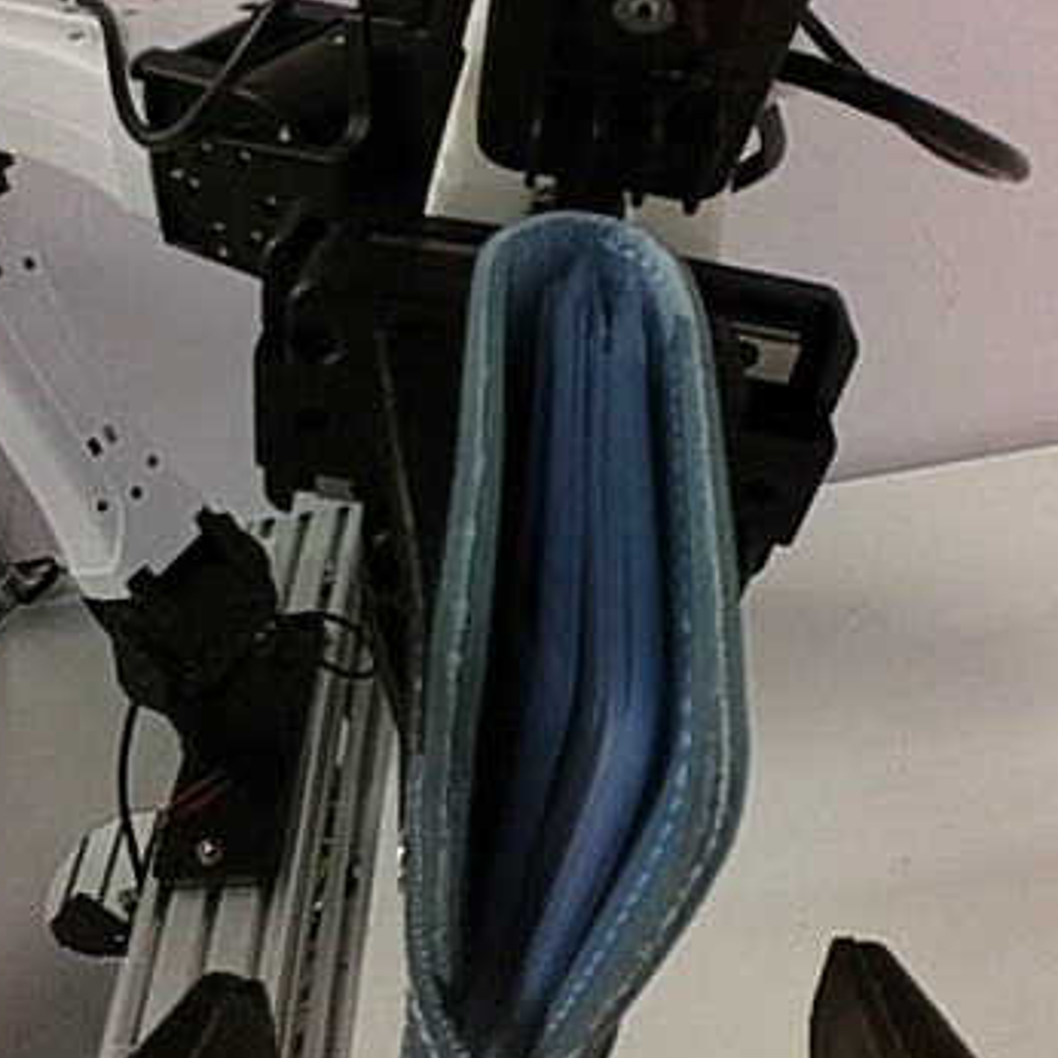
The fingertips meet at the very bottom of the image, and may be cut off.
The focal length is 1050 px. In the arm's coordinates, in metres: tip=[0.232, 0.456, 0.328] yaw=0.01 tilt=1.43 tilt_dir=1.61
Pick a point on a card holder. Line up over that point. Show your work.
Card holder: pixel (582, 759)
Going straight down, the gripper lands: below the image
Error right in the image ≈ 0.012 m
Error up in the image ≈ 0.010 m
Image right, in the arm's axes = (cos(yaw), sin(yaw)) = (cos(0.01), sin(0.01)) = (1.000, 0.010)
Image up, in the arm's axes = (-sin(yaw), cos(yaw)) = (-0.010, 1.000)
Move = error right * image right + error up * image up = 0.012 * (1.000, 0.010) + 0.010 * (-0.010, 1.000) = (0.012, 0.010) m
Target = tip + move = (0.232, 0.456) + (0.012, 0.010) = (0.244, 0.466) m
Distance to move = sqrt(0.012^2 + 0.010^2) = 0.016 m
Already lined up (within 0.02 m)? 0.016 < 0.02, so yes
